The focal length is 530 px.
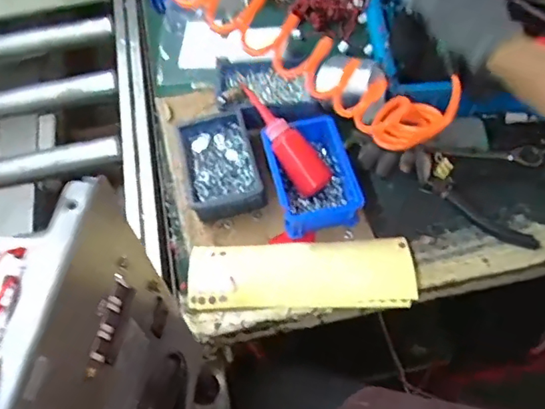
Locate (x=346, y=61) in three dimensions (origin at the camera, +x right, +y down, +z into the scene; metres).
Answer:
(0.104, -0.202, 0.746)

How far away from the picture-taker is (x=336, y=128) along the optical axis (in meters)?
0.723

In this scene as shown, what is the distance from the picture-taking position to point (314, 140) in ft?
2.363

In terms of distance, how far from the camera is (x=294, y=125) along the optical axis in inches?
27.71

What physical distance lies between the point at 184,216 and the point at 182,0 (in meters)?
0.290

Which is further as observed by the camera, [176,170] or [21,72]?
[21,72]

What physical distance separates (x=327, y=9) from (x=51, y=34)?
0.534 metres

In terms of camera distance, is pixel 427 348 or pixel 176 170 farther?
pixel 427 348

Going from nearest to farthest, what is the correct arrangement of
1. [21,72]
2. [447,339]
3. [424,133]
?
[424,133]
[447,339]
[21,72]

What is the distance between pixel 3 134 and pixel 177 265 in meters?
0.709

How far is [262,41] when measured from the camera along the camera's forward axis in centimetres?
84.7

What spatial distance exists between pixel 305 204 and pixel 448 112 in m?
0.207

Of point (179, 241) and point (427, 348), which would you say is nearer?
point (179, 241)

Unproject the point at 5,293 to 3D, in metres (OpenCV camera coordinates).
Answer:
(-0.146, 0.049, 0.286)

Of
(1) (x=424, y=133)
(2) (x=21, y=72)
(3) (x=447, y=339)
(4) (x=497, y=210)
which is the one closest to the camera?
(1) (x=424, y=133)

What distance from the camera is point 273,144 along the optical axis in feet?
2.225

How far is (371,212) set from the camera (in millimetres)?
693

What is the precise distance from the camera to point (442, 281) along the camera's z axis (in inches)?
25.57

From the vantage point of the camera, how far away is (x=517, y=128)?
0.750 m

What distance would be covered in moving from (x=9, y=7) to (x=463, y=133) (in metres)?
0.945

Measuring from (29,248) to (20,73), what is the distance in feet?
3.460

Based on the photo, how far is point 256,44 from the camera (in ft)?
2.807

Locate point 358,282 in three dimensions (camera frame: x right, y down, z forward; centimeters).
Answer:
(10.2, 9.2, 63.6)
